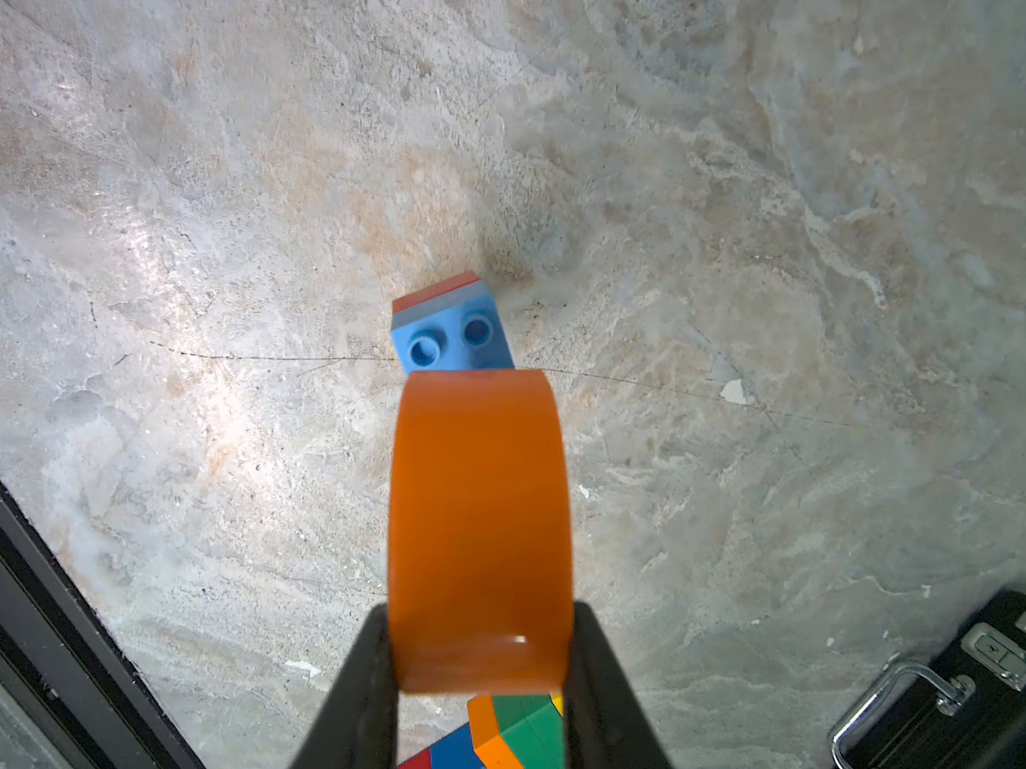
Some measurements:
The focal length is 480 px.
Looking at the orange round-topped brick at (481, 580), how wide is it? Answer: 3.0 centimeters wide.
